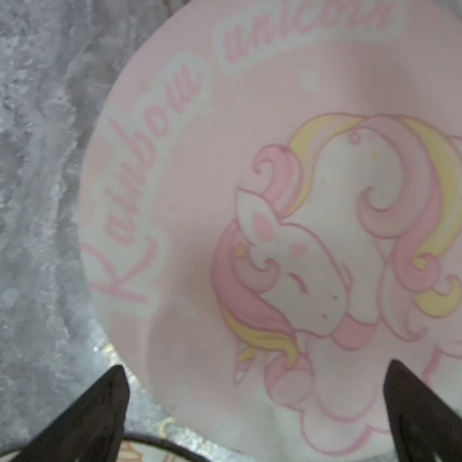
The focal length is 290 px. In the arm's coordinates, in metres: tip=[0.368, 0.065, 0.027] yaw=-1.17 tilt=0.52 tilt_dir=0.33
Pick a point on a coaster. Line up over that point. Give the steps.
Coaster: pixel (310, 193)
Going straight down, the gripper lands at: (255, 356)
Error right in the picture ≈ 0.021 m
Error up in the picture ≈ 0.057 m
Picture right, in the arm's axes = (cos(yaw), sin(yaw)) = (cos(-1.17), sin(-1.17)) = (0.390, -0.921)
Picture up, in the arm's axes = (-sin(yaw), cos(yaw)) = (0.921, 0.390)
Move = error right × picture right + error up × picture up = 0.021 × (0.390, -0.921) + 0.057 × (0.921, 0.390) = (0.061, 0.003) m
Target = tip + move = (0.368, 0.065) + (0.061, 0.003) = (0.429, 0.068) m
Length of the move = √(0.061² + 0.003²) = 0.061 m
Lined up to begin with (within 0.02 m)? 0.061 ≥ 0.02, so no
